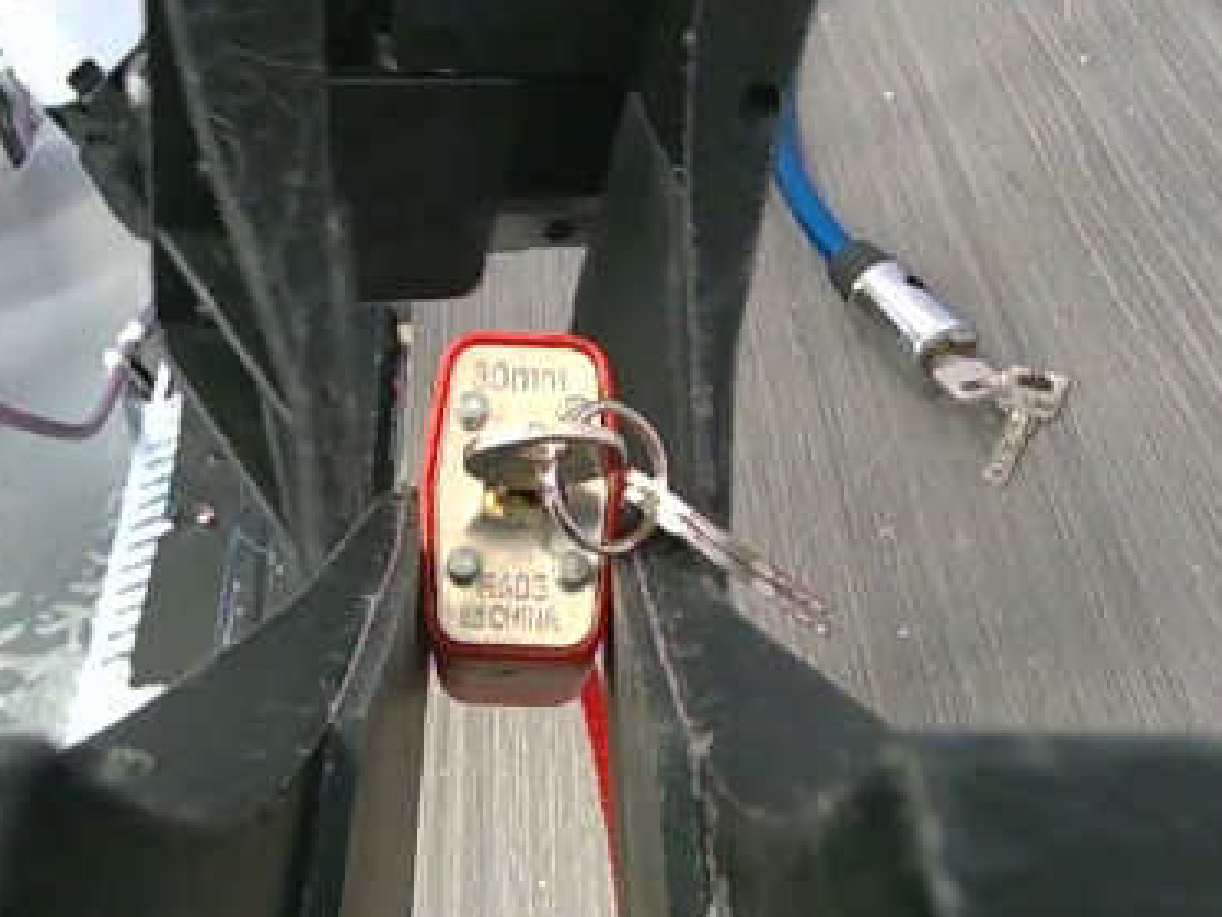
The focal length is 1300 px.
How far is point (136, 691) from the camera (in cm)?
48.6
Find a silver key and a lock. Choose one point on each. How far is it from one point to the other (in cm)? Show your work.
Silver key: at (645, 494), depth ≈ 12.3 cm
Lock: at (514, 603), depth ≈ 11.9 cm
Offset in the image plane ≈ 1.6 cm
Depth offset = 12.3 - 11.9 = 0.4 cm
Distance = √(offset in the image plane² + depth offset²) = √(1.6² + 0.4²) = 1.6 cm
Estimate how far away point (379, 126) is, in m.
0.206
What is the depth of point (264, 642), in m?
0.099
